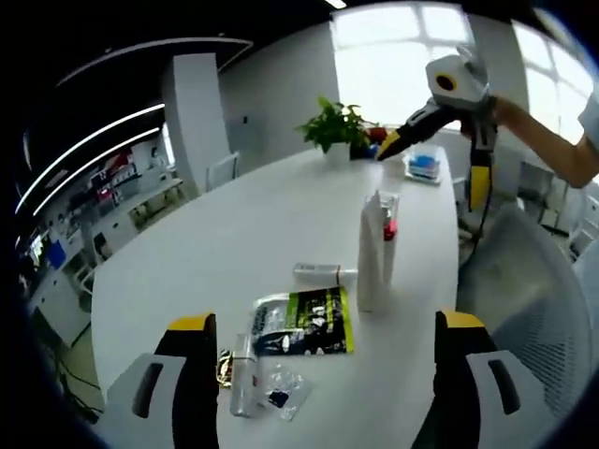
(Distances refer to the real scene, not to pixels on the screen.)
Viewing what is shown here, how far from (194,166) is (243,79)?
1579 mm

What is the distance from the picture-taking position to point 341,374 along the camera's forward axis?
19.9cm

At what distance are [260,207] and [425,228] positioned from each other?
0.528 meters

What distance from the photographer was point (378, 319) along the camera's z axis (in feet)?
0.859

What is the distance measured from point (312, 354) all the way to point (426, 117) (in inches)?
13.87

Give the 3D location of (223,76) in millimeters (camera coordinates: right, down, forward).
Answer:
(-1654, -2658, 2339)

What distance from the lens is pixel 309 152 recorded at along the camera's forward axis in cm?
149.9

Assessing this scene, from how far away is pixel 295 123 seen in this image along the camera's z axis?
7.820ft

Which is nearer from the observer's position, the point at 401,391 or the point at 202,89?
the point at 401,391

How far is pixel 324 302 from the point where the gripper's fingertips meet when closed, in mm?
189

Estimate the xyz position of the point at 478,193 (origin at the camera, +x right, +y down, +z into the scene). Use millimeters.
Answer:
(196, -45, 182)

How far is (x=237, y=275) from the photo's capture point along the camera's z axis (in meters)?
0.383

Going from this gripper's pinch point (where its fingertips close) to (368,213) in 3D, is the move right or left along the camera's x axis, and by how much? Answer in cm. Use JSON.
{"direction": "right", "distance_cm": 4.5}

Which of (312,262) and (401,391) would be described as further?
(312,262)

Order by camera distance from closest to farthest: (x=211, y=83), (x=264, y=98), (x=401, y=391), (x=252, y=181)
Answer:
(x=401, y=391) → (x=252, y=181) → (x=211, y=83) → (x=264, y=98)

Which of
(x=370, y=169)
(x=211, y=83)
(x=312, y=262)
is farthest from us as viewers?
(x=211, y=83)

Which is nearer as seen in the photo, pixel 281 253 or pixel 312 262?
pixel 312 262

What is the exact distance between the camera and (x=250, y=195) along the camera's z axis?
0.794 meters

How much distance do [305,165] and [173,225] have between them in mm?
801

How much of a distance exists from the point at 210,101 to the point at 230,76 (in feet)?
2.988

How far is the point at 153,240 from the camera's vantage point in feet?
1.908

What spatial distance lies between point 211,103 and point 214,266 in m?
2.643

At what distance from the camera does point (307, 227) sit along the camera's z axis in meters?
0.509

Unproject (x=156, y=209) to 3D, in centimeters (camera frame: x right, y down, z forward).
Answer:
(-353.9, -46.1, 323.0)

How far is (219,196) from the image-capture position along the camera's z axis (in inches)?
34.17

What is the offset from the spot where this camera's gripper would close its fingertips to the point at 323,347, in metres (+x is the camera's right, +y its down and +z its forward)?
(0.009, 0.108, 0.110)

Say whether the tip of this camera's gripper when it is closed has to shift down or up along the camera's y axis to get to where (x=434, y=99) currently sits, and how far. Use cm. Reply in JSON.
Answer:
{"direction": "up", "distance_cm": 22.5}
